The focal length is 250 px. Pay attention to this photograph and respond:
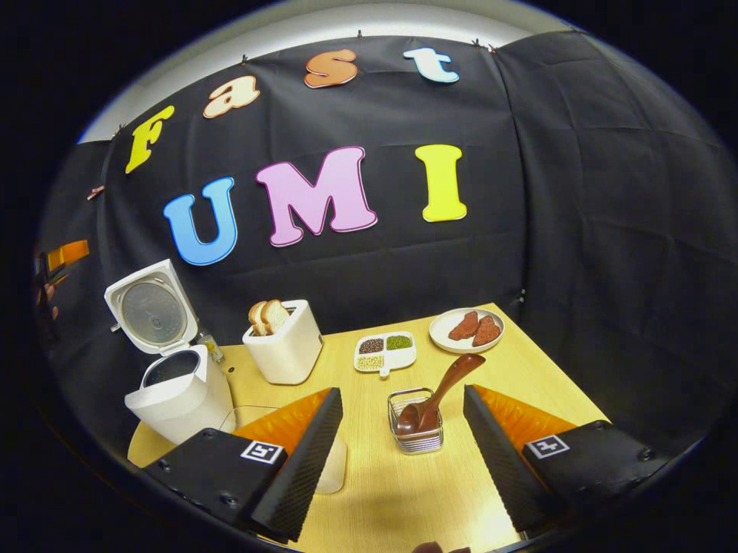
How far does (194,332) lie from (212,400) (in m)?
0.24

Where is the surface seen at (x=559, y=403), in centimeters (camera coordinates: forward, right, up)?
(29.1, 34.0, -26.8)

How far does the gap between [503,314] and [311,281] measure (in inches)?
24.55

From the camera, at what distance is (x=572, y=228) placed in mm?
603

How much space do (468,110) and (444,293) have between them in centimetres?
81.8

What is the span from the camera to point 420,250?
814 millimetres

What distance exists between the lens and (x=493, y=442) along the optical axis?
73 mm

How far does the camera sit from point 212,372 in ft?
1.42

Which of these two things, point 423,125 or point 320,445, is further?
point 423,125

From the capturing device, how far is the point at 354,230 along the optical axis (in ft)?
2.57

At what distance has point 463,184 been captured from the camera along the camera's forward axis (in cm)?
75.6

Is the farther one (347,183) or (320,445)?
(347,183)

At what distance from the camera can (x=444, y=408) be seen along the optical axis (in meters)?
0.39

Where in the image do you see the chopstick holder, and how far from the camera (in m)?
[417, 440], 0.280 m

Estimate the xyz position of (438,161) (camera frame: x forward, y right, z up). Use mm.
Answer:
(729, 223, 445)

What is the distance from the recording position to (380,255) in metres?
0.81

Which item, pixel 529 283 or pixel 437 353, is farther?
pixel 529 283

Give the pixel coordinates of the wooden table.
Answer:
(444,484)

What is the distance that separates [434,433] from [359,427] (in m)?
0.18

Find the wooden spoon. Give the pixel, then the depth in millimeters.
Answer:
[440, 388], 290 millimeters

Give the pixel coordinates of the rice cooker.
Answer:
(171, 376)
